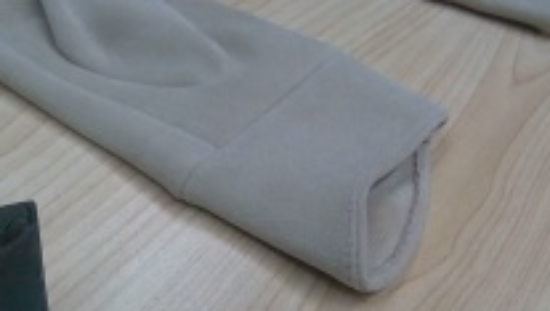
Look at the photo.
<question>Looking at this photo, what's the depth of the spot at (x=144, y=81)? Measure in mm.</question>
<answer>200 millimeters from the camera.</answer>
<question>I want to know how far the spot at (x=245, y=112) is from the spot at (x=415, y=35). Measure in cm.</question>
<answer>That's roughly 9.6 centimeters.</answer>
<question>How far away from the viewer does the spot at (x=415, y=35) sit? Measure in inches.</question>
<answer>Depth: 9.7 inches.</answer>
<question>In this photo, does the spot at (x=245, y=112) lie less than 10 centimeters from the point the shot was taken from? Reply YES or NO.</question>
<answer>NO</answer>
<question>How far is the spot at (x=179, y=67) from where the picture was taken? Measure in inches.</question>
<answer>It's about 8.0 inches away.</answer>
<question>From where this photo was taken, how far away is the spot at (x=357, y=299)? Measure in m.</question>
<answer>0.146 meters from the camera.</answer>
